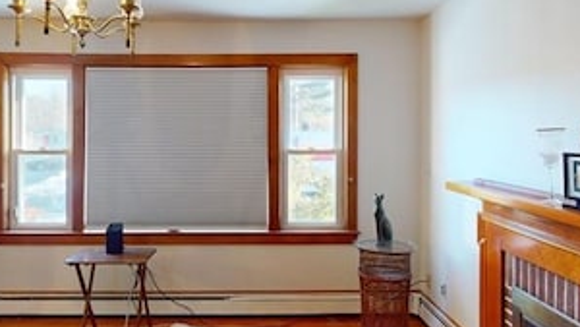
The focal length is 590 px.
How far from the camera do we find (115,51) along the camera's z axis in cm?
479

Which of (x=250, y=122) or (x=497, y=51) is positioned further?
(x=250, y=122)

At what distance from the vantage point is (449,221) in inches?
168

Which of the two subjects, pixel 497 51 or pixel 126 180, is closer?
pixel 497 51

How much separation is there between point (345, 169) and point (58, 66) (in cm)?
249

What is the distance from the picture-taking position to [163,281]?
15.8ft

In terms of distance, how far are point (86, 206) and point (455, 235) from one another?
291cm

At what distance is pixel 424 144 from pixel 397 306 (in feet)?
4.63

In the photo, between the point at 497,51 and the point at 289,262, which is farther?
the point at 289,262

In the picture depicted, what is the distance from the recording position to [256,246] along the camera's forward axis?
16.0 feet

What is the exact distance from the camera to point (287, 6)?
4370 mm

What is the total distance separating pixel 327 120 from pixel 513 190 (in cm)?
219

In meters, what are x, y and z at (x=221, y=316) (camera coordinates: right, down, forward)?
(-0.58, 1.27, 4.87)

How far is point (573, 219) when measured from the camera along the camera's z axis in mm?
2193

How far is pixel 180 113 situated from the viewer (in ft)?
15.9

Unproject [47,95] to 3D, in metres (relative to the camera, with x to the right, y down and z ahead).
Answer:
(-2.01, -0.56, 4.85)

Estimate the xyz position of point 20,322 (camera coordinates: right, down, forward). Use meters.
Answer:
(-2.19, 1.29, 4.67)

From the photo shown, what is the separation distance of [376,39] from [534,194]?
7.94 ft

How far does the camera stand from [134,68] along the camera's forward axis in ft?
15.8

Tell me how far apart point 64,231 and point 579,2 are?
397cm

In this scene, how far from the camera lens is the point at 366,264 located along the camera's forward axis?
4.20 meters
